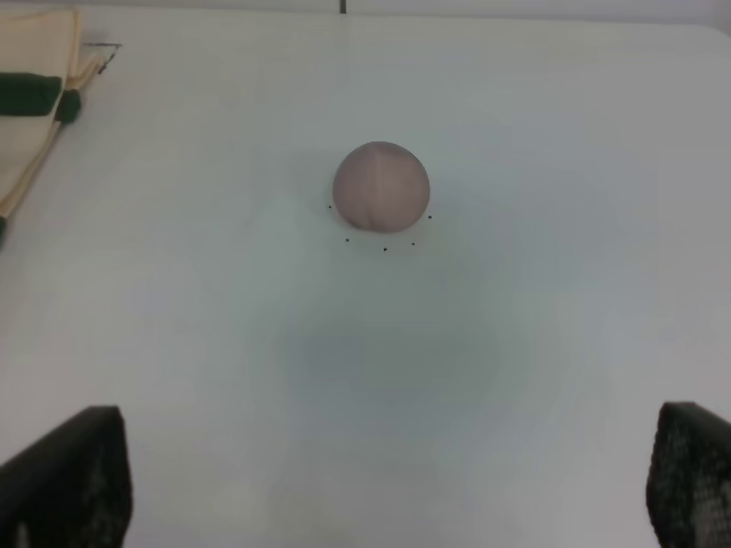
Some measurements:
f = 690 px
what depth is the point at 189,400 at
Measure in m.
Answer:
The z-distance from the camera to the point at 189,400 is 0.414m.
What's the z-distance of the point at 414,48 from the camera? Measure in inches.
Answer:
Looking through the camera, the point at 414,48 is about 26.6in away.
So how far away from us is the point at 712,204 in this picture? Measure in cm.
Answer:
The estimated depth of the point at 712,204 from the camera is 51.6cm.
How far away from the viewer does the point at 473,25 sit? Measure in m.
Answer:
Seen from the camera, the point at 473,25 lies at a depth of 0.701m.
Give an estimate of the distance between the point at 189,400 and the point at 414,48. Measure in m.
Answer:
A string stretched from the point at 189,400 to the point at 414,48 would measure 0.426m.
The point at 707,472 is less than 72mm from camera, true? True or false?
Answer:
False
